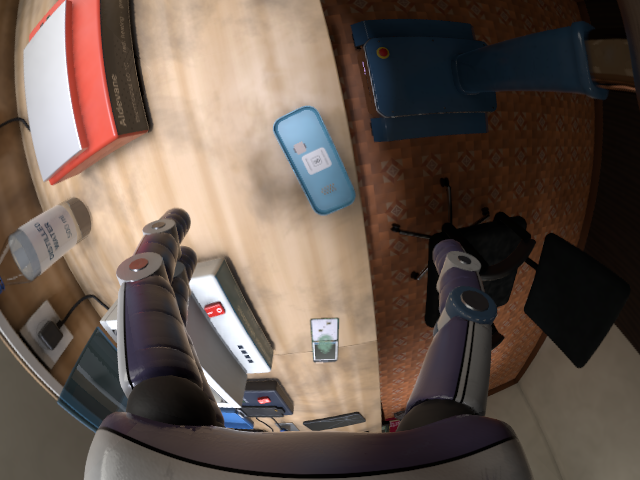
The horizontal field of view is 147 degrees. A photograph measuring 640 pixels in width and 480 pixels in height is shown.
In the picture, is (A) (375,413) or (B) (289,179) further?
(A) (375,413)

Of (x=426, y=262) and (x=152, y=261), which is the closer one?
(x=152, y=261)

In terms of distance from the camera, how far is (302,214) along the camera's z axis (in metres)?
0.267

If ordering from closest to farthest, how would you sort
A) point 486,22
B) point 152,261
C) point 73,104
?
1. point 152,261
2. point 73,104
3. point 486,22

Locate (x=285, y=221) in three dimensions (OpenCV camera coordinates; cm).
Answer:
(-3.8, -2.0, 27.0)

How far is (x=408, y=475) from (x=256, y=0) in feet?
1.009

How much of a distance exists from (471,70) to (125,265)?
3.259ft

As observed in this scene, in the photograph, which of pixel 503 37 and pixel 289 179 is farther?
pixel 503 37

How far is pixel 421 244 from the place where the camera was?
1378 millimetres

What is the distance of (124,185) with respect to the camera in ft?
0.790

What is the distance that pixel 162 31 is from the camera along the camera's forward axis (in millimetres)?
163

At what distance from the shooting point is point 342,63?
0.939 metres

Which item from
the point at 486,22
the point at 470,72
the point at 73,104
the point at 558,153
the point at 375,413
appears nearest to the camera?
the point at 73,104

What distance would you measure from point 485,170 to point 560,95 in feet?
2.954

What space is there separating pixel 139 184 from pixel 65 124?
0.122 metres

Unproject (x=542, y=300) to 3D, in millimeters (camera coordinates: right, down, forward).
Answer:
(983, 267, 774)

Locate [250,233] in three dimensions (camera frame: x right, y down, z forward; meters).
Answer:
(-0.079, -0.007, 0.276)

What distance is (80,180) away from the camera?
230 mm

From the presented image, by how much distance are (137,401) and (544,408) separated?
12.713 feet

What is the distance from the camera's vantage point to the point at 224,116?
0.708ft

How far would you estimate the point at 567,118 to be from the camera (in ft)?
3.150

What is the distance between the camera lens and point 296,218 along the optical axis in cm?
26.9

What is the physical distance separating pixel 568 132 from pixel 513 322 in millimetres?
1735
